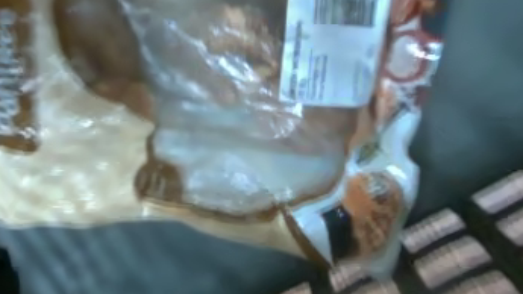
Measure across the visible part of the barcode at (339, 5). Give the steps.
True size ≈ 2.4 cm
Edge pixels: (316, 4), (375, 8)
Size in the image = sqrt((375 - 316)^2 + (8 - 4)^2) = 59 px
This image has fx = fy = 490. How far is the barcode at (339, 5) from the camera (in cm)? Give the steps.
Distance from the camera = focal length * true size / size in the image = 490 * 2.4 / 59 = 19.9 cm
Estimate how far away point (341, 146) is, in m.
0.217
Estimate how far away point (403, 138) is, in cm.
21.1
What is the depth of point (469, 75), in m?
0.223
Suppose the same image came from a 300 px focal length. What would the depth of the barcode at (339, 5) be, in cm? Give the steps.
Distance from the camera = focal length * true size / size in the image = 300 * 2.4 / 59 = 12.2 cm
